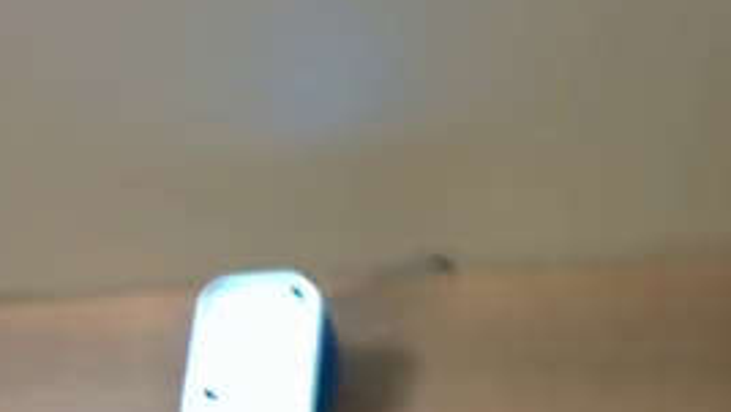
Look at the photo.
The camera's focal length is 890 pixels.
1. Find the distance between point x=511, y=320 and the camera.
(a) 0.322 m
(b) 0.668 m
b
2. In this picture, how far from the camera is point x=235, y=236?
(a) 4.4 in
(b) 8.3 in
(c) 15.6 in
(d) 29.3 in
d
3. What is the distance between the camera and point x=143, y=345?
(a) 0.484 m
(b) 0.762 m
b
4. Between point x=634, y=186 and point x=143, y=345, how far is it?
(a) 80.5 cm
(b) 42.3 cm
b
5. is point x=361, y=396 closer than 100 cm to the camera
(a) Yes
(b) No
a
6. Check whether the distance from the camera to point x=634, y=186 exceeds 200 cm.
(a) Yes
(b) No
b
